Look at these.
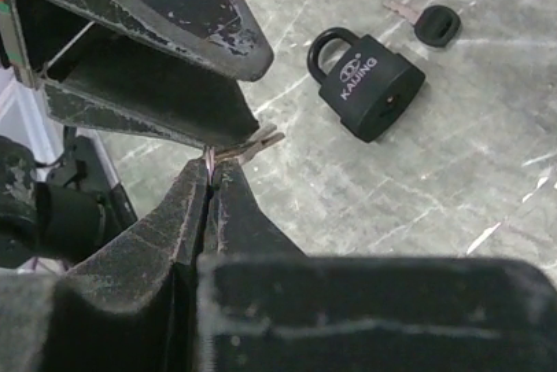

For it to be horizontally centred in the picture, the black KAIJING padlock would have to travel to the left.
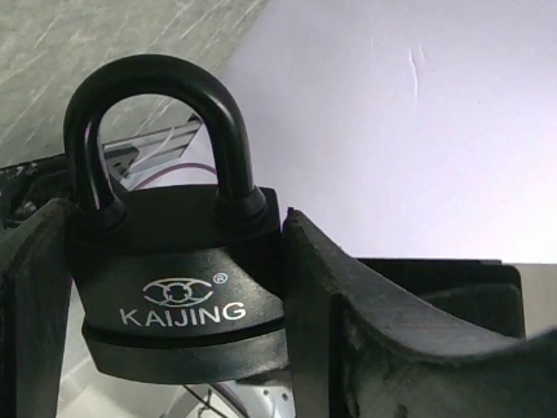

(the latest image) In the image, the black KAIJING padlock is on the left.
